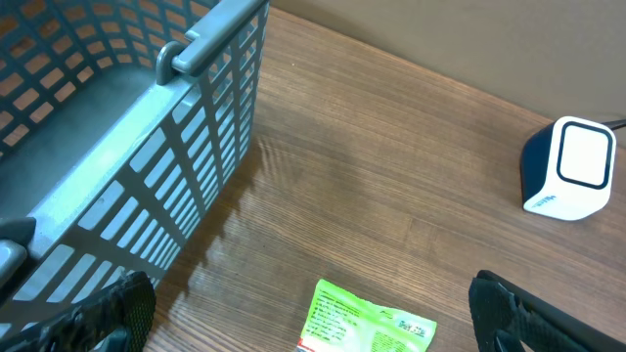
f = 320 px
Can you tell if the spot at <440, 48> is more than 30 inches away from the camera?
no
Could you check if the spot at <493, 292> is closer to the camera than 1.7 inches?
no
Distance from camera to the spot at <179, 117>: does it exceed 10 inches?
no
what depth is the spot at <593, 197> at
about 16.3 inches
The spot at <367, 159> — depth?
about 18.3 inches
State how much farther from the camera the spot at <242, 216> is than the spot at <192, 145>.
about 7.1 inches
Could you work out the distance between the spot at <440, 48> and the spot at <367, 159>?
about 9.4 inches
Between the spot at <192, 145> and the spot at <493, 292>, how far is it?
about 7.9 inches
